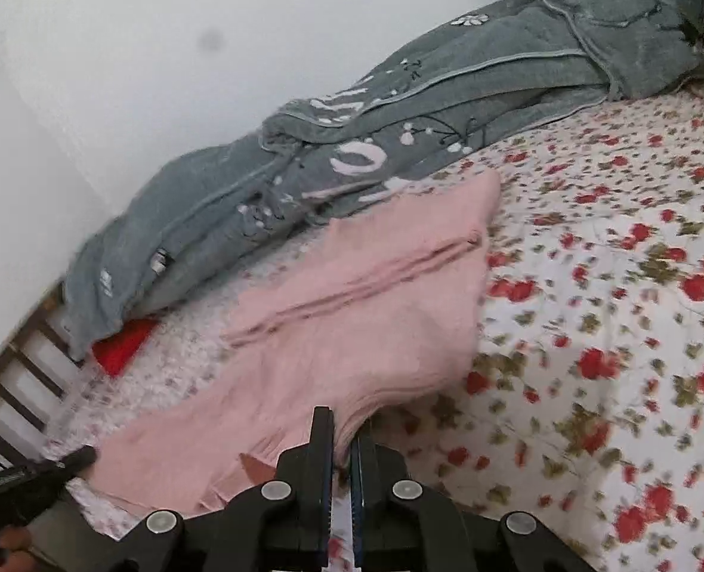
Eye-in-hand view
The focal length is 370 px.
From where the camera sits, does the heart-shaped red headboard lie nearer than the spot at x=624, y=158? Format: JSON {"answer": null}
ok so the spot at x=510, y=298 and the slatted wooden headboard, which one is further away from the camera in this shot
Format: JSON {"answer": "slatted wooden headboard"}
